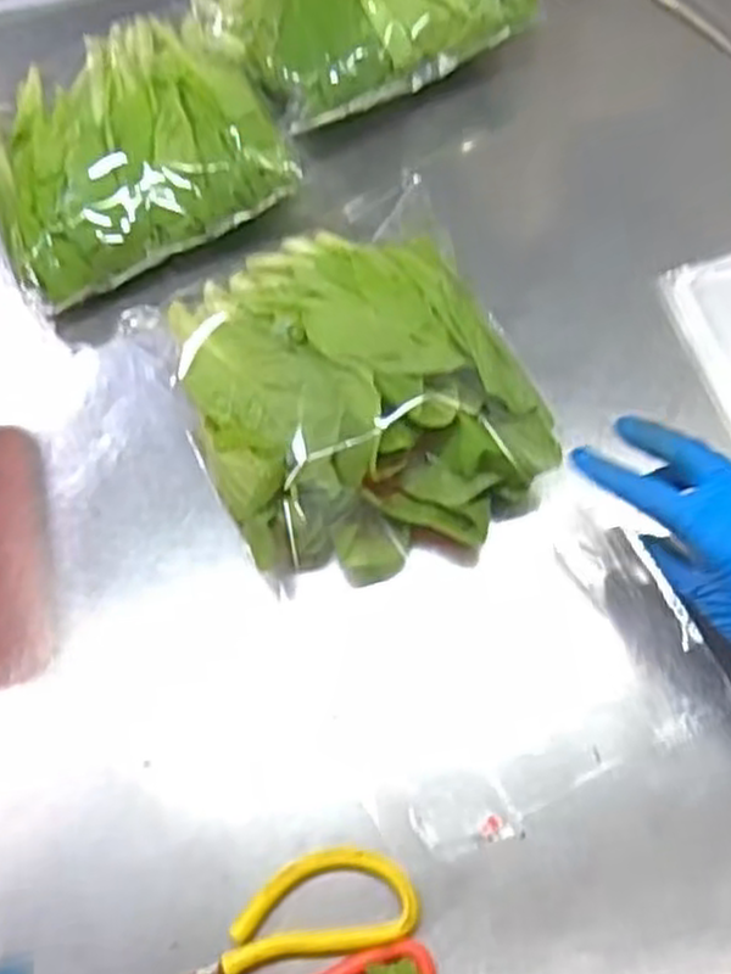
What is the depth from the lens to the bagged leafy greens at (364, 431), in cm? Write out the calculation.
Edge pixels: (294, 237), (471, 553)
Physical span parallel to the image plane ≈ 21.8 cm
Span in the image = √((471 - 294)² + (553 - 237)²) = 362 px
Focal length ≈ 930 px
Distance from the camera = focal length · physical span / span in the image = 930 · 21.8 / 362 = 56.0 cm
